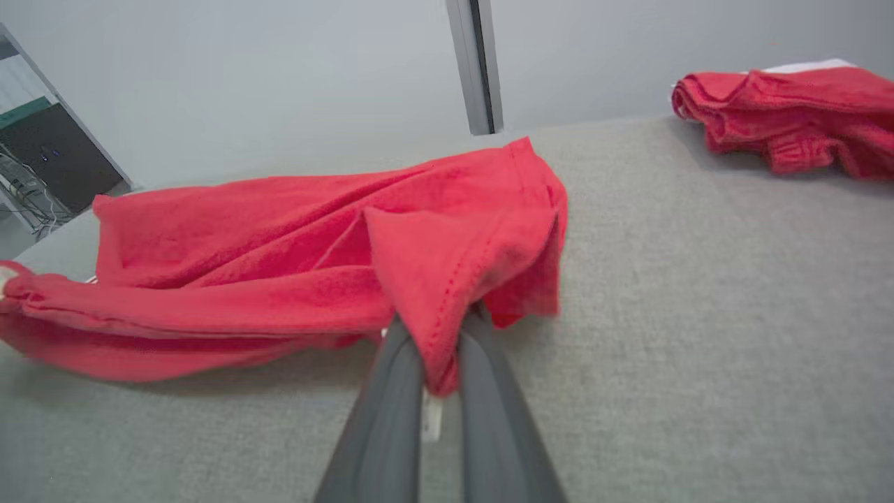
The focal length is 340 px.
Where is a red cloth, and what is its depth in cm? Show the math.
Position in the image: (808, 117)
Edge pixels: (782, 74), (782, 172)
Apparent size = 172 - 74 = 98 px
True size ≈ 5.6 cm
Depth = focal length × true size / apparent size = 340 × 5.6 / 98 = 19.4 cm
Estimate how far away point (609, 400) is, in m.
0.130
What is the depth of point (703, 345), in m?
0.138
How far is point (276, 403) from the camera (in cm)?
16.0
